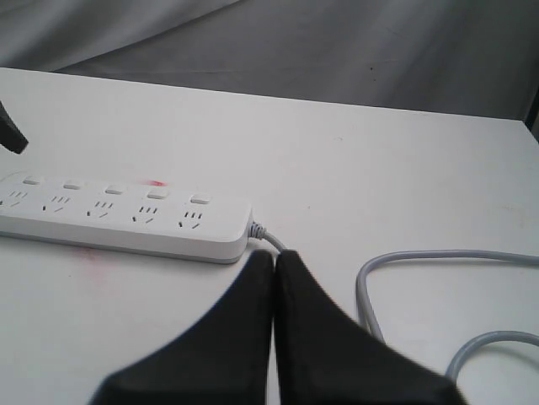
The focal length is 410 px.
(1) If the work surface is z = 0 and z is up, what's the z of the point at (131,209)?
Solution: Roughly 2.7 cm
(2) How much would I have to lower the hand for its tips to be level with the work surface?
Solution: Roughly 17.0 cm
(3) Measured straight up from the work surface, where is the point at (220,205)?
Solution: Roughly 2.8 cm
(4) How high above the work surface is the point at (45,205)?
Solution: Roughly 2.5 cm
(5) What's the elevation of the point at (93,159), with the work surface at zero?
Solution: Roughly 0.0 cm
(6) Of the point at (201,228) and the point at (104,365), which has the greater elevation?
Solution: The point at (201,228)
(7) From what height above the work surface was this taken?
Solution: Roughly 26.5 cm
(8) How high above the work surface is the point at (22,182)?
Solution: Roughly 2.9 cm
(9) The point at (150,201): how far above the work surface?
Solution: Roughly 2.8 cm
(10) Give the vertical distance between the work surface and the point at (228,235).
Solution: Roughly 2.5 cm
